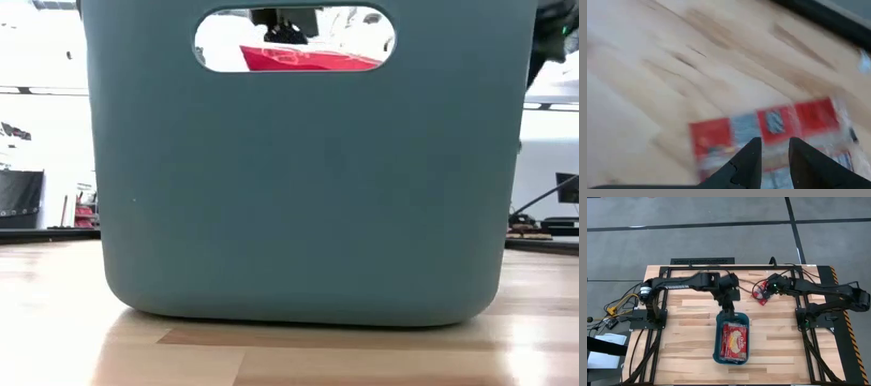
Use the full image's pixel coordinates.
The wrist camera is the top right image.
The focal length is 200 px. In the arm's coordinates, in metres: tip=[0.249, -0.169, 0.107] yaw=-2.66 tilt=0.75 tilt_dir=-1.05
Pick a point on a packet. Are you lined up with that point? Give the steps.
Packet: pixel (772, 133)
Where the gripper would land if lowered straight down: (771, 168)
Gap right in the image: about 0.002 m
Gap up in the image: about 0.034 m
Image right, in the arm's axes = (cos(yaw), sin(yaw)) = (cos(-2.66), sin(-2.66)) = (-0.886, -0.463)
Image up, in the arm's axes = (-sin(yaw), cos(yaw)) = (0.463, -0.886)
Move = gap right * image right + gap up * image up = 0.002 * (-0.886, -0.463) + 0.034 * (0.463, -0.886) = (0.014, -0.031) m
Target = tip + move = (0.249, -0.169) + (0.014, -0.031) = (0.263, -0.200) m
Distance to move = sqrt(0.014^2 + (-0.031)^2) = 0.034 m
Lined up (within 0.02 m)? 0.034 >= 0.02, so no
